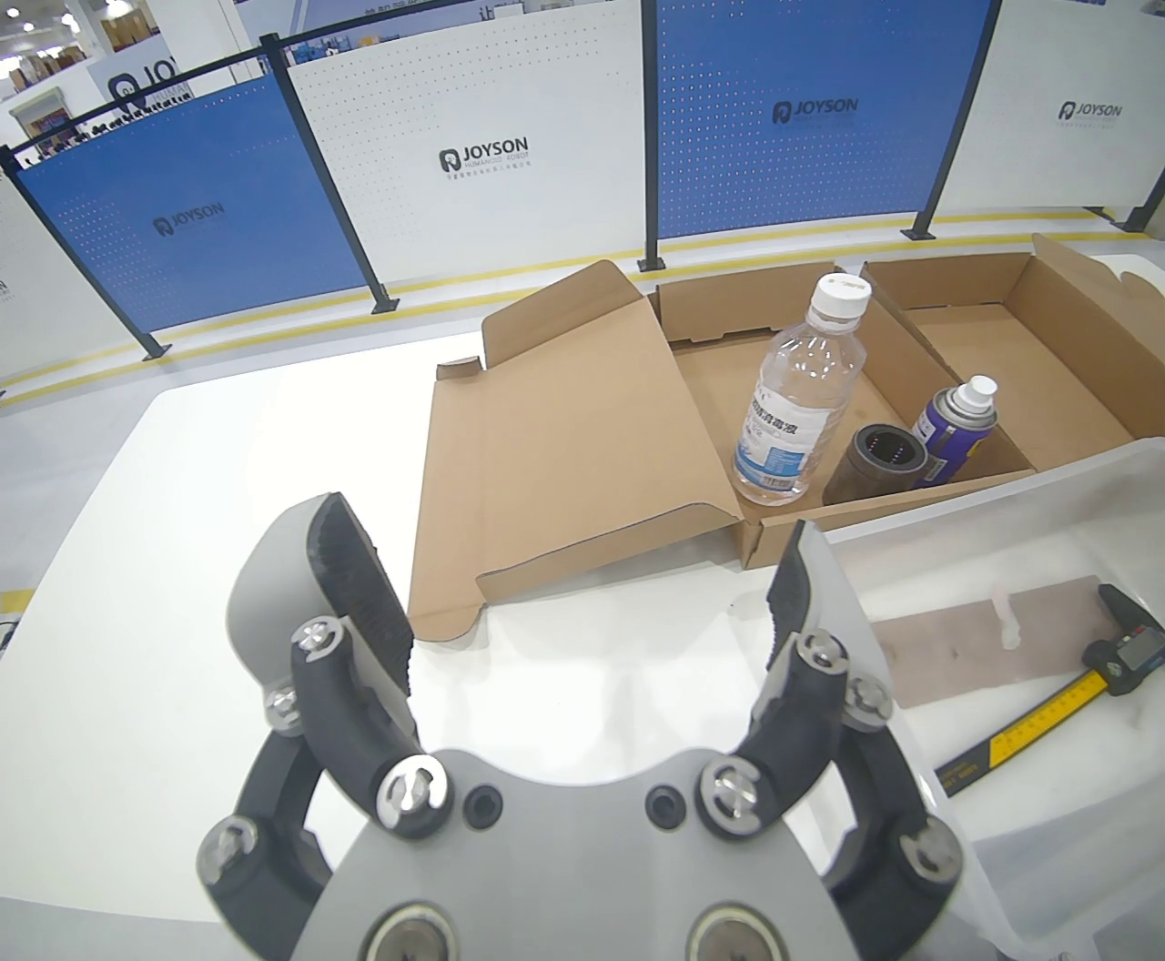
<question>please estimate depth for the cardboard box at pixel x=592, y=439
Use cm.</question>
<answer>Roughly 39.1 cm</answer>
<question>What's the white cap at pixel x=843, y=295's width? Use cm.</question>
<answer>Roughly 3.1 cm</answer>
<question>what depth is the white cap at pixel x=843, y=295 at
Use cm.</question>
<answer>Roughly 24.2 cm</answer>
